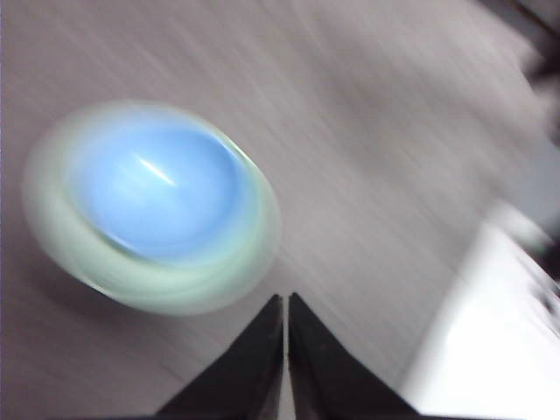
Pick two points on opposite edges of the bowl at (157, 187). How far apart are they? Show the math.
Real size ~ 25.9 cm
Edges: (37, 143), (268, 269)
Apparent size = sqrt((268 - 37)**2 + (269 - 143)**2) = 263 px
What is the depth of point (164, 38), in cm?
52.3
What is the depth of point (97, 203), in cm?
33.1
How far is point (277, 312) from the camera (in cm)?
10.7
